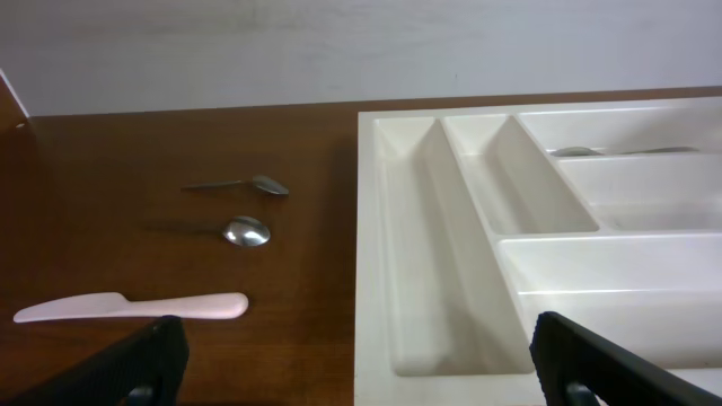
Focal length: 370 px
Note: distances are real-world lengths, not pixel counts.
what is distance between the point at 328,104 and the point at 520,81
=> 29.6 centimetres
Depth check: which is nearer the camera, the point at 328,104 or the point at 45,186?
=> The point at 45,186
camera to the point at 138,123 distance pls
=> 55.8 centimetres
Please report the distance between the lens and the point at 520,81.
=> 55.6 centimetres
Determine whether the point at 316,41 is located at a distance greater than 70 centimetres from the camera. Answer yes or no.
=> No
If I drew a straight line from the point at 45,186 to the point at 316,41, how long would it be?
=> 38.6 centimetres
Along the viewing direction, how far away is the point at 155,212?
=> 37.5 centimetres
